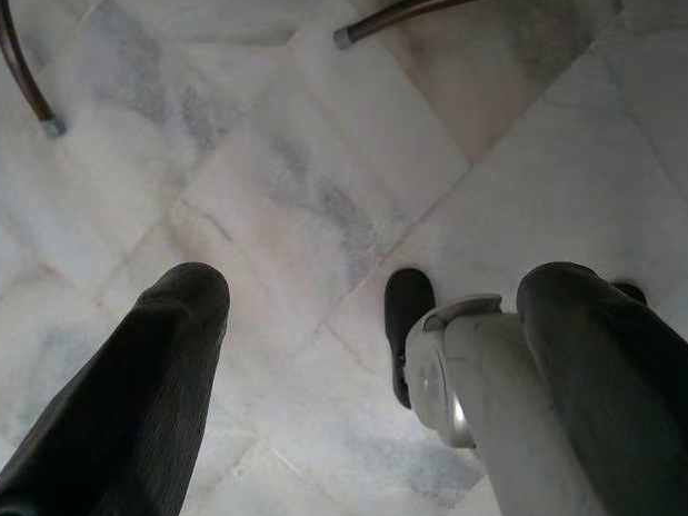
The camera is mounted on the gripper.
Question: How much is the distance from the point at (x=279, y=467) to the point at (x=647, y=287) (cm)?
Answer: About 54.3 centimetres.

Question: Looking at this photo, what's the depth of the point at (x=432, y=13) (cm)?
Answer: That's 57.1 centimetres.

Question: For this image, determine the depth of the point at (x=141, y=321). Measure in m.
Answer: Somewhere near 0.073 metres.

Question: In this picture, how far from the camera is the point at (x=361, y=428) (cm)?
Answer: 60.4 centimetres, roughly.

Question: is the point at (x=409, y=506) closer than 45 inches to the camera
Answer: Yes

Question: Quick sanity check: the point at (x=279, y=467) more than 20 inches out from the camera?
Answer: Yes

